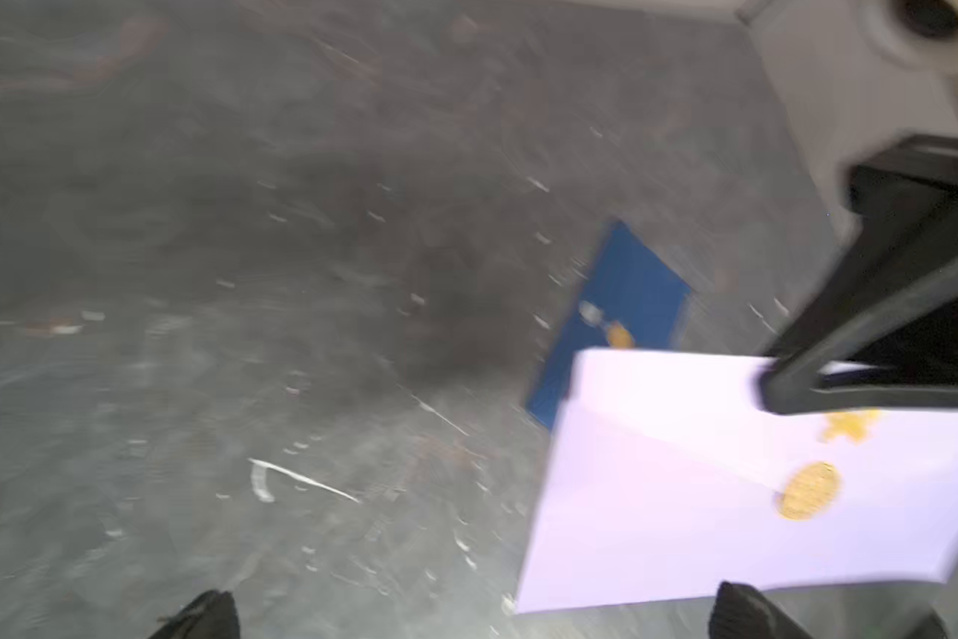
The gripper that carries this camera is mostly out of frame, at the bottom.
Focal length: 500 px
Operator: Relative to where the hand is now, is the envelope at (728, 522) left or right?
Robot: Right
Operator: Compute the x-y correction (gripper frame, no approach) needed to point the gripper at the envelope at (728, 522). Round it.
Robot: Right by 4 inches / down by 2 inches
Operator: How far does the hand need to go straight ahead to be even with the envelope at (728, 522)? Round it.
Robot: About 3 inches
